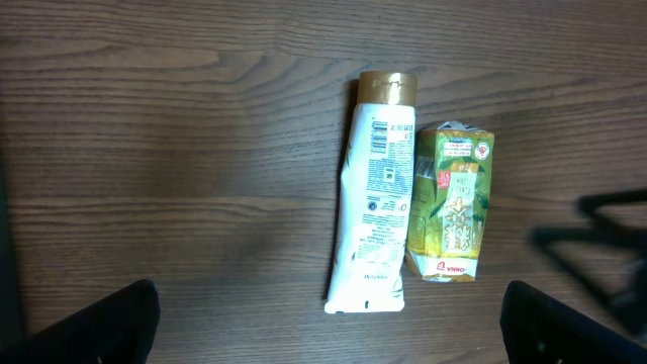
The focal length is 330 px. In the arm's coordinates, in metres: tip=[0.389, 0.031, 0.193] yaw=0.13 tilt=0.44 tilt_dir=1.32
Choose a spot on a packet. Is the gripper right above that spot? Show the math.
Packet: at (450, 203)
Where the gripper would land: (284, 209)
Error right in the picture ≈ 0.127 m
Error up in the picture ≈ 0.010 m
Picture right, in the arm's axes = (cos(yaw), sin(yaw)) = (cos(0.13), sin(0.13)) = (0.992, 0.130)
Picture up, in the arm's axes = (-sin(yaw), cos(yaw)) = (-0.130, 0.992)
Move = error right * picture right + error up * picture up = 0.127 * (0.992, 0.130) + 0.010 * (-0.130, 0.992) = (0.125, 0.026) m
New position = tip + move = (0.389, 0.031) + (0.125, 0.026) = (0.514, 0.057) m
Distance to move = sqrt(0.125^2 + 0.026^2) = 0.128 m
Lined up (within 0.02 m)? 0.128 >= 0.02, so no
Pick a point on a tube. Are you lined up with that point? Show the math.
Tube: at (365, 291)
Where the gripper would land: (284, 209)
Error right in the picture ≈ 0.069 m
Error up in the picture ≈ -0.071 m
Picture right, in the arm's axes = (cos(yaw), sin(yaw)) = (cos(0.13), sin(0.13)) = (0.992, 0.130)
Picture up, in the arm's axes = (-sin(yaw), cos(yaw)) = (-0.130, 0.992)
Move = error right * picture right + error up * picture up = 0.069 * (0.992, 0.130) + (-0.071) * (-0.130, 0.992) = (0.078, -0.061) m
New position = tip + move = (0.389, 0.031) + (0.078, -0.061) = (0.467, -0.030) m
Distance to move = sqrt(0.078^2 + (-0.061)^2) = 0.099 m
Lined up (within 0.02 m)? 0.099 >= 0.02, so no
